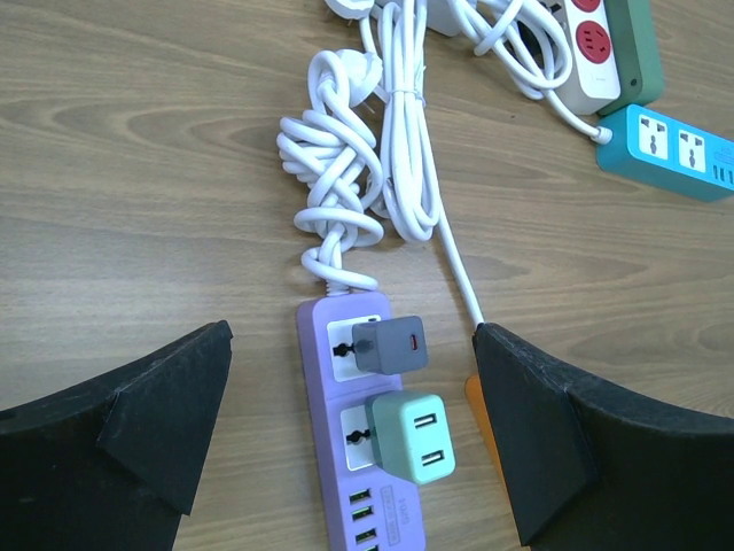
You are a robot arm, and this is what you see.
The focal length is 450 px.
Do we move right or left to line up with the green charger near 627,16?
right

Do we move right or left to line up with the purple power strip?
right

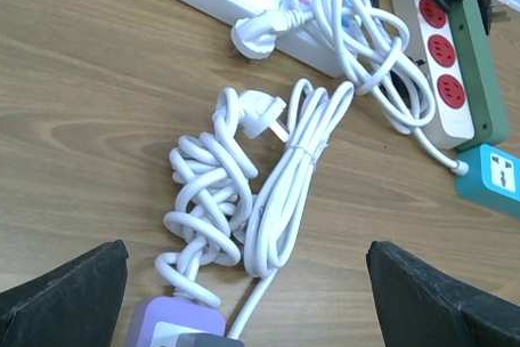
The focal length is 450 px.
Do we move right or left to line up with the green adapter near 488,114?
right

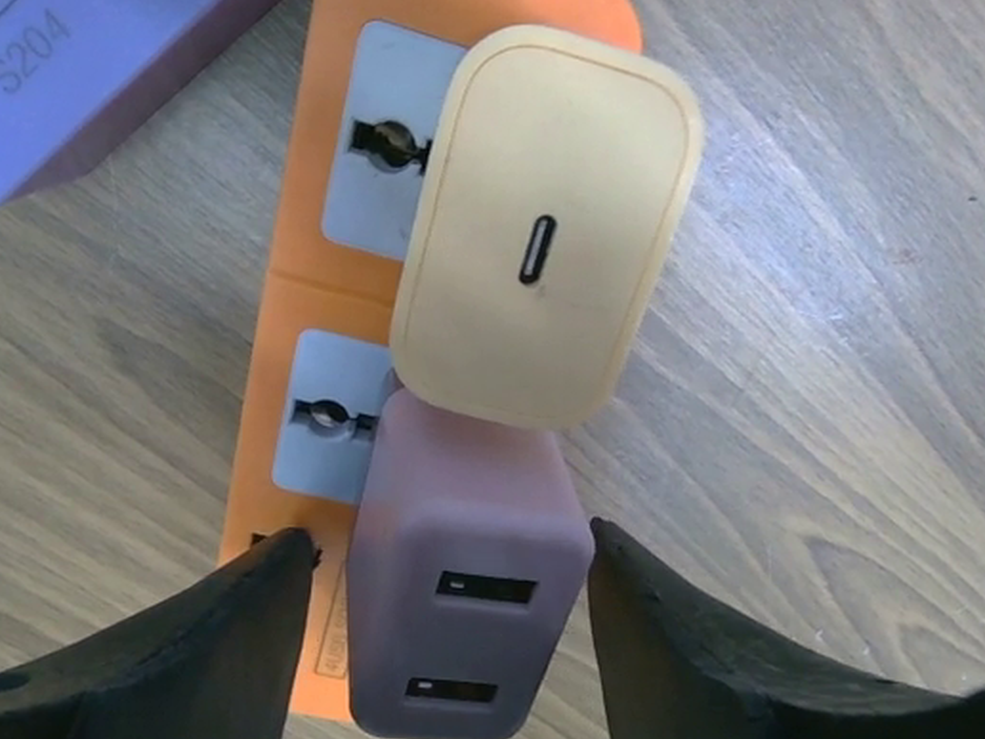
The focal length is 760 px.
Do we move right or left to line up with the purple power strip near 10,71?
left

